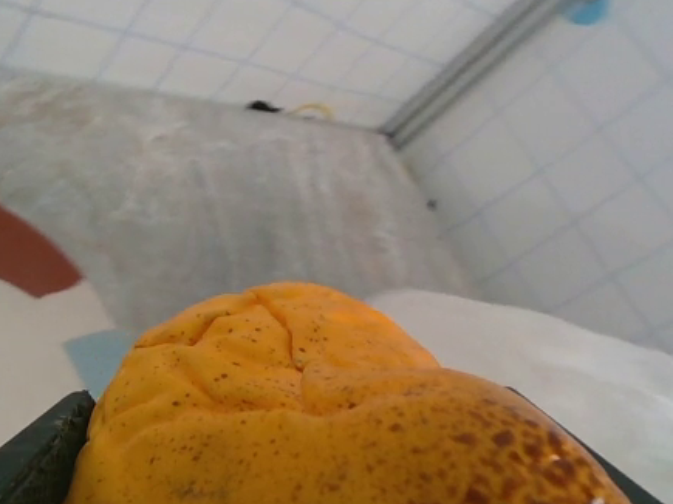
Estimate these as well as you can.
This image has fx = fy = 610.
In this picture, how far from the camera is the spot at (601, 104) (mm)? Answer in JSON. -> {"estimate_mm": 702}
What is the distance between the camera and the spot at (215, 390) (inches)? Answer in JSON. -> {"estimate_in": 3}
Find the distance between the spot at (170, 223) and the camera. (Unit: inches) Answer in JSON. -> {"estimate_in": 17}
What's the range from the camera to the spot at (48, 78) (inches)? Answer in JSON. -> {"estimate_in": 17}
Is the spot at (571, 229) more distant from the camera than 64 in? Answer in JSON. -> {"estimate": false}
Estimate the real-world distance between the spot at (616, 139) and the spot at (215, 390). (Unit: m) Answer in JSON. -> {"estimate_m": 0.71}
